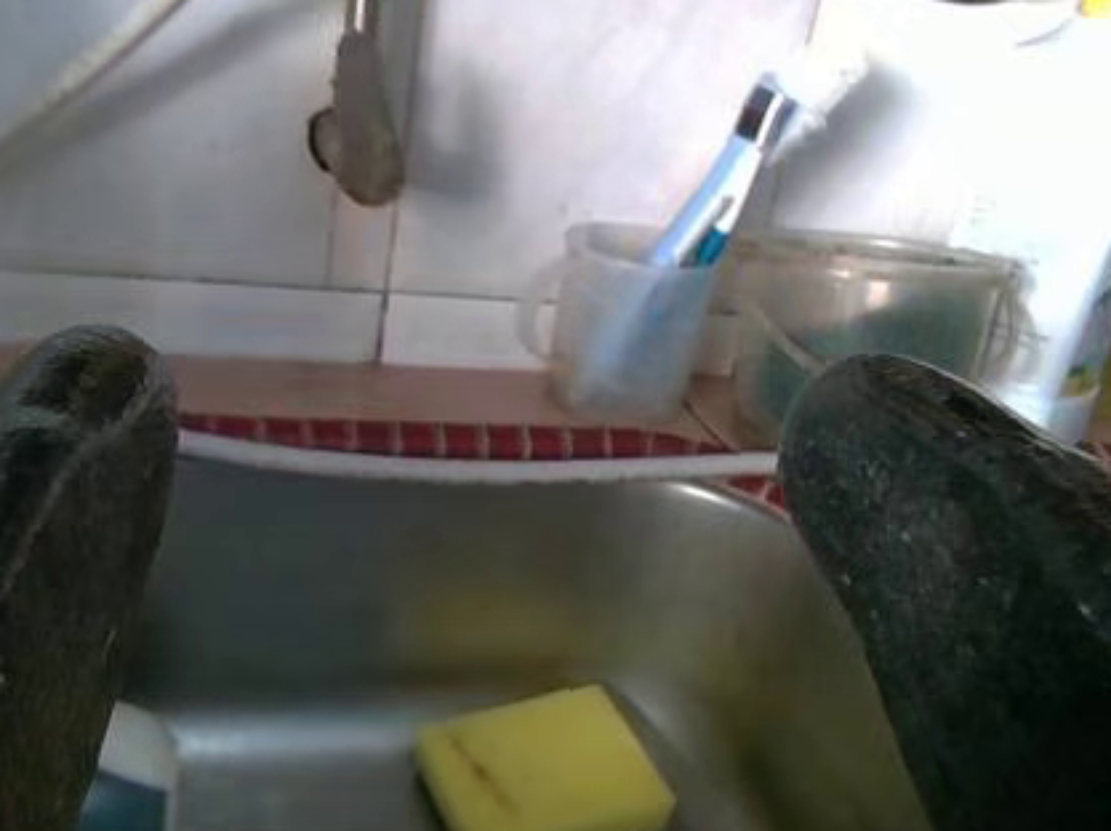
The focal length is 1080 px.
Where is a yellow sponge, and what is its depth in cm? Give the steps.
Location: (539, 779)
Edge pixels: (440, 806), (644, 753)
Span in the image = √((644 - 440)² + (806 - 753)²) = 211 px
True span ≈ 9.4 cm
Depth = focal length · true span / span in the image = 1080 · 9.4 / 211 = 48.1 cm
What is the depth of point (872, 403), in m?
0.09
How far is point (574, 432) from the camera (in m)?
0.48
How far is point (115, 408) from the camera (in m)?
0.09
